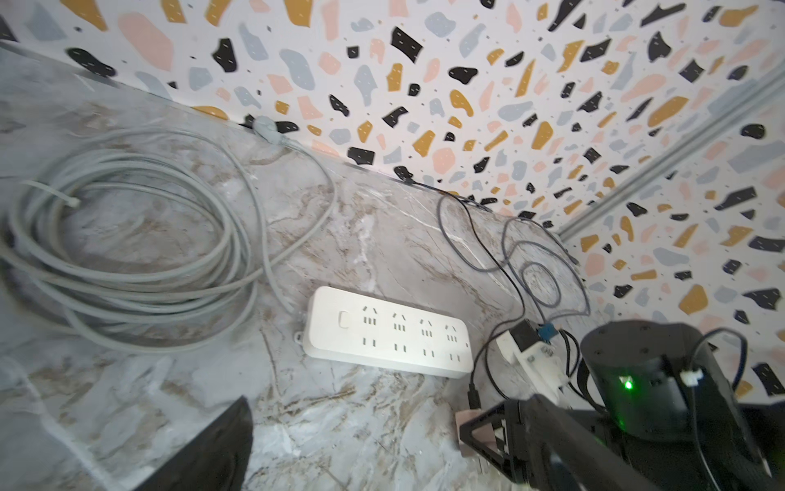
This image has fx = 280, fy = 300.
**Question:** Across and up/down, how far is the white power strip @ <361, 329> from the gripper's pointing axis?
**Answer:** The gripper should go 3.2 centimeters left and 13.6 centimeters down.

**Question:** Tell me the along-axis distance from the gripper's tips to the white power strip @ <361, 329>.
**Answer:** Around 19.4 centimeters forward.

